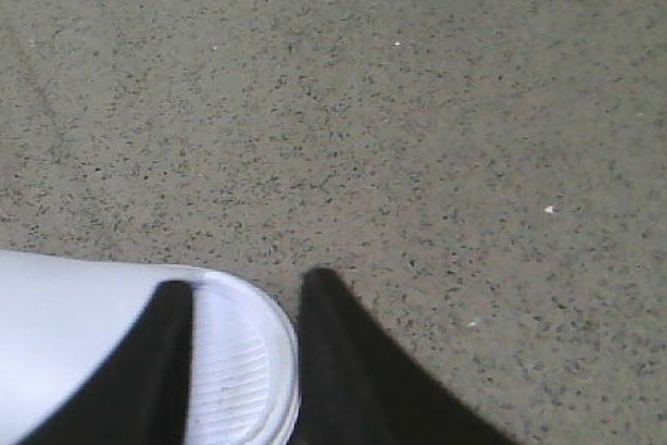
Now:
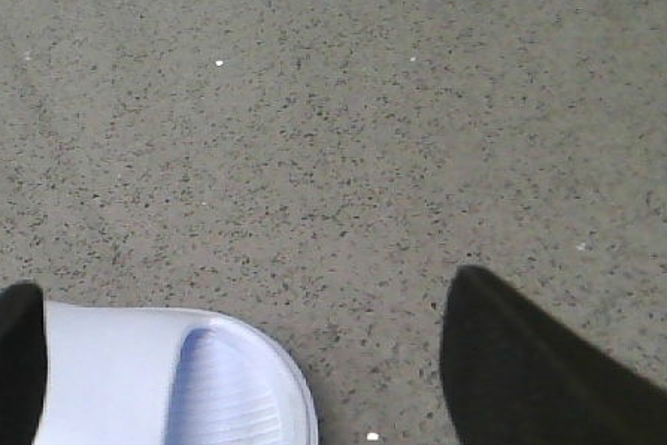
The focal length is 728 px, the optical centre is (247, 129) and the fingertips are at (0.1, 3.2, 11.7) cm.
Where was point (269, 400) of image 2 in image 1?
[258, 343]
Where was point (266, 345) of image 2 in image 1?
[257, 296]
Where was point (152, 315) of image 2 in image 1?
[152, 269]
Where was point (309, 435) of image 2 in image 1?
[294, 372]
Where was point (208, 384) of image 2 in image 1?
[202, 331]
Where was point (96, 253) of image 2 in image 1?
[98, 220]
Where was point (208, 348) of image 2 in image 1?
[203, 300]
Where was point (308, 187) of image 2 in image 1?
[297, 159]
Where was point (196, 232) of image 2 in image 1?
[192, 200]
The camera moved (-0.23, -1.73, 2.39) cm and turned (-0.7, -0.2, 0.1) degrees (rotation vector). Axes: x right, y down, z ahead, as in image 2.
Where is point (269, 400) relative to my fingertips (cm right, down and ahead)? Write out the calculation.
In image 1: (258, 343)
Lens distortion: small
Without the rotation = (258, 343) rotated by (0.7, 0.2, -0.1) degrees = (261, 333)
Shift in y = 333 − 400 = -67 px
Pixels from centre = 333 − 129 = 204 px
Depth = (focal length × move down − pixels from centre × move ahead) / shift = (728 × (-1.73) − 204 × 2.39) / (-67) = (-1259.44 − 487.56) / (-67) = -1747 / (-67) = 26.1 cm
Right of the camera = (x − centre x) × depth / focal length = (269 − 247) × 26.1 / 728 = 0.8 cm
Down from the camera = (y − centre y) × depth / focal length = (400 − 129) × 26.1 / 728 = 9.7 cm
Offset = (right, down, depth) − fingertips = (0.8, 9.7, 26.1) − (0.1, 3.2, 11.7) = (0.7, 6.5, 14.4) cm
If I closed now, would that point be between the fingertips? no
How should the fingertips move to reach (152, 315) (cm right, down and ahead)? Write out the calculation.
In image 1: (152, 269)
Lens distortion: small
Without the rotation = (152, 269) rotated by (0.7, 0.2, -0.1) degrees = (155, 260)
Shift in y = 260 − 315 = -55 px
Pixels from centre = 260 − 129 = 131 px
Depth = (focal length × move down − pixels from centre × move ahead) / shift = (728 × (-1.73) − 131 × 2.39) / (-55) = (-1259.44 − 313.09) / (-55) = -1572.53 / (-55) = 28.6 cm
Right of the camera = (x − centre x) × depth / focal length = (152 − 247) × 28.6 / 728 = -3.7 cm
Down from the camera = (y − centre y) × depth / focal length = (315 − 129) × 28.6 / 728 = 7.3 cm
Offset = (right, down, depth) − fingertips = (-3.7, 7.3, 28.6) − (0.1, 3.2, 11.7) = (-3.8, 4.1, 16.9) cm
If I closed now, would that point be between the fingertips? no
